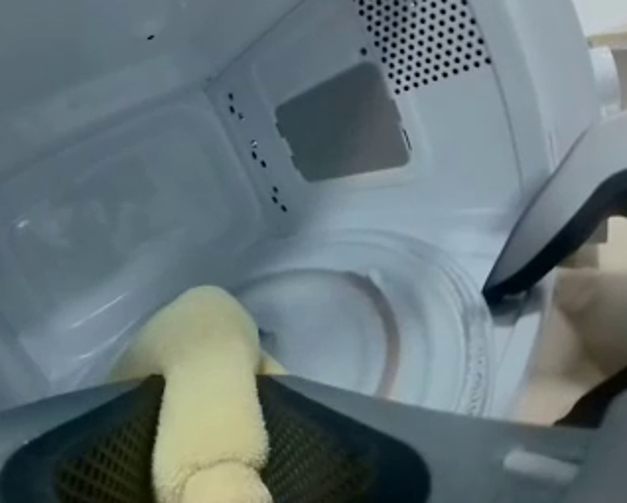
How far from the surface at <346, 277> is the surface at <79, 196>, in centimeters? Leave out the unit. 22.4
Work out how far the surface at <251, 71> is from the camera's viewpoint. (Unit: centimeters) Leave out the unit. 22.1
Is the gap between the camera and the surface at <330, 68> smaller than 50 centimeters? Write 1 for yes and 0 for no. 1
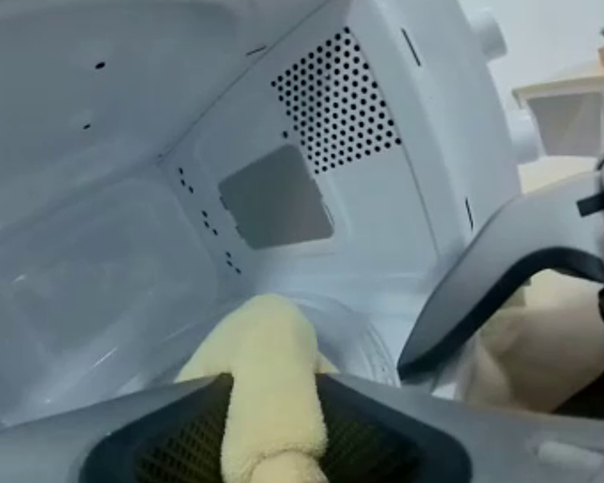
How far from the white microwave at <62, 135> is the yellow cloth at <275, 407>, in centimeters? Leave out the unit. 19.3
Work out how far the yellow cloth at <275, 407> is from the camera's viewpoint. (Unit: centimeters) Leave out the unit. 7.8
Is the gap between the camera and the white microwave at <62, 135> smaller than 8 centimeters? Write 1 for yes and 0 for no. 0
